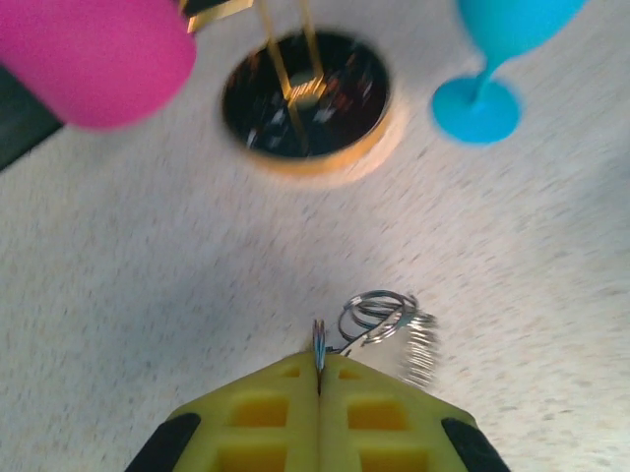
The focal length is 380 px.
From the viewpoint of this photo, the spot at pixel (293, 137) is 32.1 cm away.
Seen from the camera, the spot at pixel (608, 185) lies at a depth of 28.6 cm.
The distance from the camera to the spot at pixel (452, 19) comes out to 37.2 cm.
Of the two, the spot at pixel (29, 289) and the spot at pixel (397, 406), the farther is the spot at pixel (29, 289).
Along the camera's viewing axis, the spot at pixel (598, 303) is 25.6 cm out.
The depth at the spot at pixel (143, 354) is 29.1 cm.
Measured in 3D, the distance from the spot at pixel (143, 354) to the spot at pixel (452, 19) is 41.1 cm.
